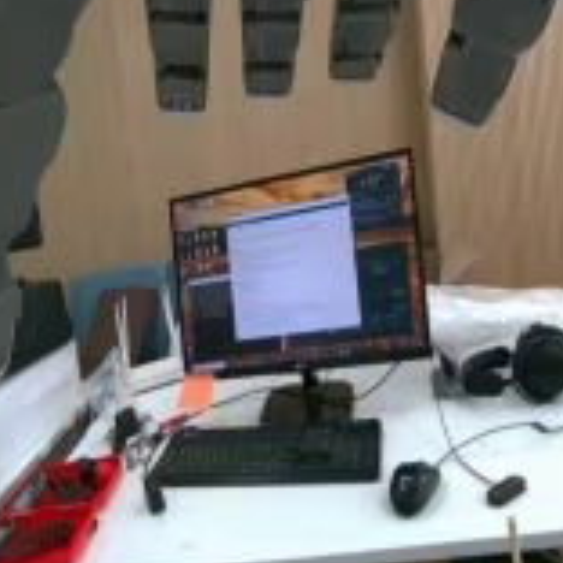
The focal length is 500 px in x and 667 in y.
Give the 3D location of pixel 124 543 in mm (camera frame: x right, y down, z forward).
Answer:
(-253, 317, 787)

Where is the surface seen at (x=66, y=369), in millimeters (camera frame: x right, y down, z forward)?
(-561, 174, 1260)

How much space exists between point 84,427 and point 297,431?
61.4 centimetres

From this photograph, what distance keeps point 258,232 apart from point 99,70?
187.8 centimetres

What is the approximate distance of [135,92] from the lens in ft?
8.243

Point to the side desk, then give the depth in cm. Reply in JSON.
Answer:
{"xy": [254, 521], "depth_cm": 79.2}

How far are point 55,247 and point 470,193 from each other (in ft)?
6.999

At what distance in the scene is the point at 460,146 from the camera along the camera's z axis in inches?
92.74

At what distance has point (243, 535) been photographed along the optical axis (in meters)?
0.765

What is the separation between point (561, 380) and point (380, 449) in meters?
0.355

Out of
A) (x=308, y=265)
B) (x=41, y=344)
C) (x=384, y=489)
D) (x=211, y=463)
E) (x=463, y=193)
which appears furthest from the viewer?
(x=463, y=193)

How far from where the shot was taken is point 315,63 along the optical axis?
247.8 centimetres

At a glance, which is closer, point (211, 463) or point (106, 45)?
point (211, 463)

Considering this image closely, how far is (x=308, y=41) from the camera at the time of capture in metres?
2.467

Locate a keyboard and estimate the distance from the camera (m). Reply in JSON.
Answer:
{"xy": [268, 452], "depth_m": 0.928}

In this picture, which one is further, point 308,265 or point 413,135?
point 413,135

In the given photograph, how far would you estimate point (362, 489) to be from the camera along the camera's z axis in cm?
81.9

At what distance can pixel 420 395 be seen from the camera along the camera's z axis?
3.483 ft

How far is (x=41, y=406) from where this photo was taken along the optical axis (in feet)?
3.772
